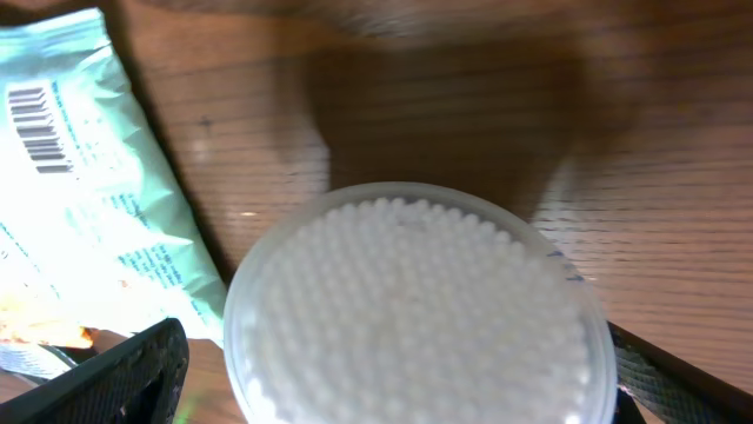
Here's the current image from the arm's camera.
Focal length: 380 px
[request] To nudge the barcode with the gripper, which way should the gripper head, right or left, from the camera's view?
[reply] left
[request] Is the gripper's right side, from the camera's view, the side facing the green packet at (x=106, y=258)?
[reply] no
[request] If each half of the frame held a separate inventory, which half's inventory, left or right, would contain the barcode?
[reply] left
